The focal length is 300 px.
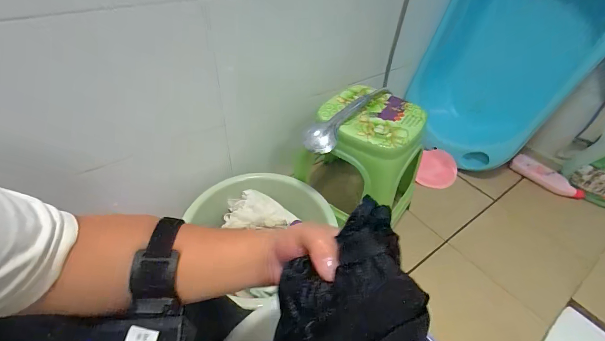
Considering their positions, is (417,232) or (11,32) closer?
(11,32)

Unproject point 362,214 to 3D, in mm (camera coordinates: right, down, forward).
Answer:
(41, 31, 210)

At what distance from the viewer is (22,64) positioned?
0.574 m

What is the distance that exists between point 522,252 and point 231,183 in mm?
853

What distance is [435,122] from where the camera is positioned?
3.544 ft

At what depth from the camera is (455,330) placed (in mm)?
692

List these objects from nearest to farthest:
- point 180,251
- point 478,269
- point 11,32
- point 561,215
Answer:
1. point 180,251
2. point 11,32
3. point 478,269
4. point 561,215

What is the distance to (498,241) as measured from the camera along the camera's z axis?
0.895 m

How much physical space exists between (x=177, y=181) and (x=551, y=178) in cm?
121.0

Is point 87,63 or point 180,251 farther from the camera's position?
point 87,63

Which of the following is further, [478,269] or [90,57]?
[478,269]

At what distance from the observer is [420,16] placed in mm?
920

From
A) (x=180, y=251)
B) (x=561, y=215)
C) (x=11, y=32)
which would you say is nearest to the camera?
(x=180, y=251)

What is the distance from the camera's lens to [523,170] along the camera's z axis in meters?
1.071

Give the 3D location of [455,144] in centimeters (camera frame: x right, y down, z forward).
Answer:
(54.1, -9.2, 107.3)

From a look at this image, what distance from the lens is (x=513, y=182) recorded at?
1056mm

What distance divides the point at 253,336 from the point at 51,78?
2.092 ft

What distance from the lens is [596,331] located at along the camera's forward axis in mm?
724

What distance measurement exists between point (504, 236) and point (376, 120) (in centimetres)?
56.1

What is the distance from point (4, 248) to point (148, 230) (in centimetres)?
9.1

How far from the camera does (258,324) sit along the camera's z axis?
1.795 feet

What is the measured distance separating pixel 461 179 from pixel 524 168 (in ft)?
0.740

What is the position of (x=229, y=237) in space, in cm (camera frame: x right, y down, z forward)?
(-6.5, 6.0, 27.0)
